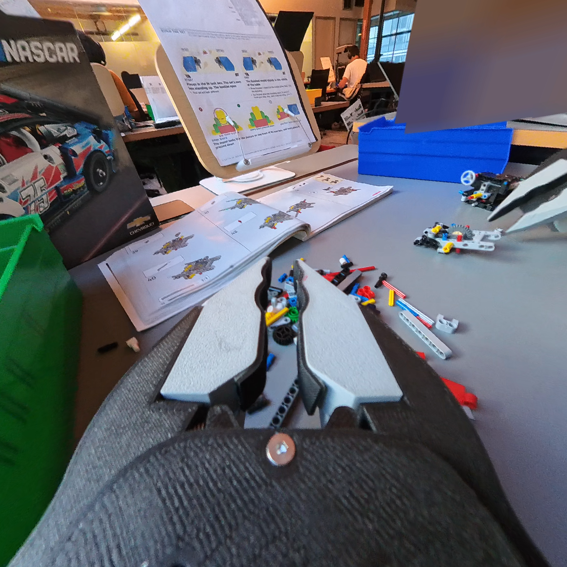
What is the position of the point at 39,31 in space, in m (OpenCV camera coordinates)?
(-0.270, -0.278, 0.263)

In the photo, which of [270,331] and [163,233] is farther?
[163,233]

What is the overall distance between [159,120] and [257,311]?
79.52 inches

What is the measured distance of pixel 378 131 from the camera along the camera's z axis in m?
0.524

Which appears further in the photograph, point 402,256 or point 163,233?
point 163,233

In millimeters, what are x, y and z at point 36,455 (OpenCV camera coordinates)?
(-136, 94, 131)

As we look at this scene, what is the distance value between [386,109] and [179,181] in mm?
2880

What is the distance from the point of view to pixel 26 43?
25.9 cm

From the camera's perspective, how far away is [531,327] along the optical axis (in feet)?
0.719

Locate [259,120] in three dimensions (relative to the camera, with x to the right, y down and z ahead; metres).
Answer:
(-0.051, -0.348, 0.507)

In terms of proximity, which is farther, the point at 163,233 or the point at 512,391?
the point at 163,233

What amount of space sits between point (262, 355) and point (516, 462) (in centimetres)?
18.6

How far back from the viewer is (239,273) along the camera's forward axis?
0.308 m

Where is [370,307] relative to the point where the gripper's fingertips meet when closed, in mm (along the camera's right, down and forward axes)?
(89, 39, 90)

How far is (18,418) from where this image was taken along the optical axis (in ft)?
0.417

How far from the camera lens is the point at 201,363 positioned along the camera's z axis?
7.2 cm

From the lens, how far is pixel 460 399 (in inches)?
6.64

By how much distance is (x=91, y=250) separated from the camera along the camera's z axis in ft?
1.204

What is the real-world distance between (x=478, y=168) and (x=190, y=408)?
2.103ft

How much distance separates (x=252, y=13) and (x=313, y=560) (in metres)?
0.797

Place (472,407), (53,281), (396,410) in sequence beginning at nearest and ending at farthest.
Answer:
(396,410)
(472,407)
(53,281)

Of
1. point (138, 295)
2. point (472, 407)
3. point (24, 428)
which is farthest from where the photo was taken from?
point (138, 295)

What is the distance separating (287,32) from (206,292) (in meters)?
2.069

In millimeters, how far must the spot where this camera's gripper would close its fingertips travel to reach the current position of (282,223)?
219

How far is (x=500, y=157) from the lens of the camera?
0.446m

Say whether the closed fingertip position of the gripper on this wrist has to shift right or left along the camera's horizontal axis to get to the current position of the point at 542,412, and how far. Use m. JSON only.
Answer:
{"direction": "right", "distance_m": 0.180}

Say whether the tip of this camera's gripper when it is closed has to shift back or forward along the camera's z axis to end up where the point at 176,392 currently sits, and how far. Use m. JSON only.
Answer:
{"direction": "back", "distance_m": 0.088}
